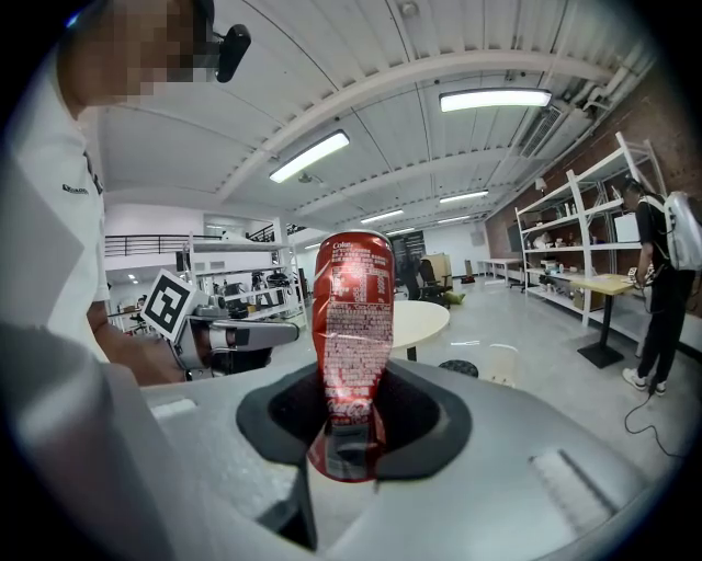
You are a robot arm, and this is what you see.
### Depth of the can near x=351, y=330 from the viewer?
87mm

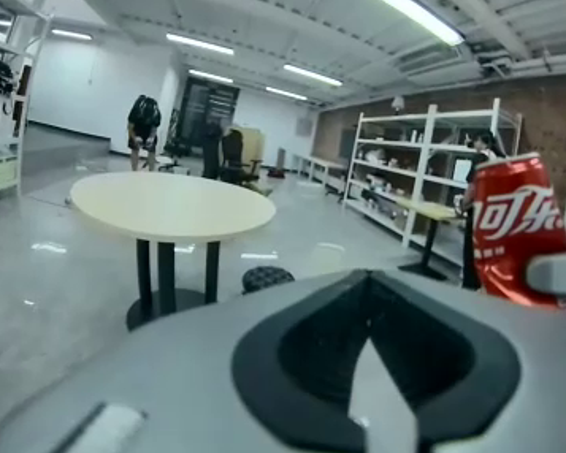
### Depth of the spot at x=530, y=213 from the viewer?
101mm

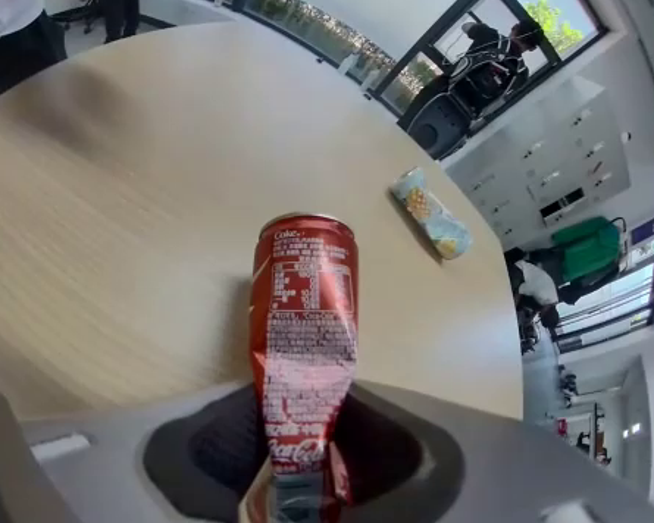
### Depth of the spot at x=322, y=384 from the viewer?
81mm

